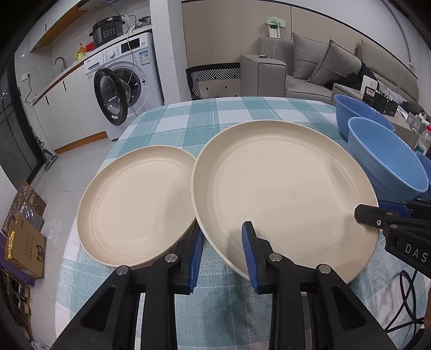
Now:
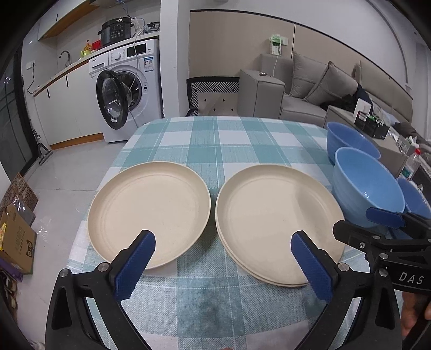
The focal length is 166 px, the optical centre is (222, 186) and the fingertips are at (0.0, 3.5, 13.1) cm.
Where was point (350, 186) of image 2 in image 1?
[370, 157]
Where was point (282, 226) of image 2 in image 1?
[292, 201]
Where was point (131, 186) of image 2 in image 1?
[123, 176]
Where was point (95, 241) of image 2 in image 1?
[84, 237]
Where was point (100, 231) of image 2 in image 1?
[90, 226]
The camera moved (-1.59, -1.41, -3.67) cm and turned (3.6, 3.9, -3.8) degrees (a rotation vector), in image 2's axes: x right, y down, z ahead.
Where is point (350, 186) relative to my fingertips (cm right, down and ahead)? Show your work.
Match in image 1: (370, 157)
Lens distortion: too large to triangulate
Estimated depth ≈ 18.1 cm
Right of the camera ≈ 18.0 cm
Down from the camera ≈ 0.1 cm
From the fingertips = (right, down, depth) − fingertips = (18.0, 0.1, 18.1) − (0.0, 3.5, 13.1) = (18.0, -3.4, 5.0) cm
Between the fingers? no
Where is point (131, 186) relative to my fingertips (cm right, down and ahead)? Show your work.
Match in image 1: (123, 176)
Lens distortion: too large to triangulate
Estimated depth ≈ 26.4 cm
Right of the camera ≈ -16.3 cm
Down from the camera ≈ 0.0 cm
From the fingertips = (right, down, depth) − fingertips = (-16.3, 0.0, 26.4) − (0.0, 3.5, 13.1) = (-16.3, -3.5, 13.3) cm
Between the fingers? no
